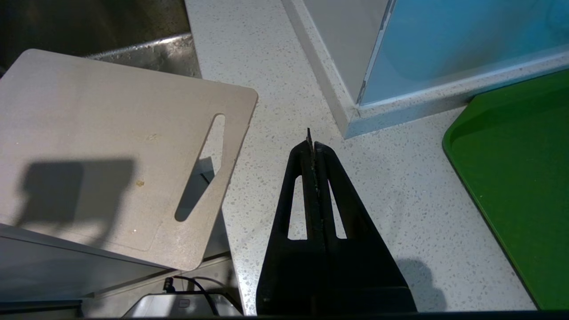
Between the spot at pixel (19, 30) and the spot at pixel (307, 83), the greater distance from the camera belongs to the spot at pixel (19, 30).
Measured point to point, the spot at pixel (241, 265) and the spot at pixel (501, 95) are 39.6 centimetres apart.
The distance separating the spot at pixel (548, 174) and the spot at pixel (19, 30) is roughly 101.4 centimetres.
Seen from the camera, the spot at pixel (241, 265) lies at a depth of 31.2 centimetres.
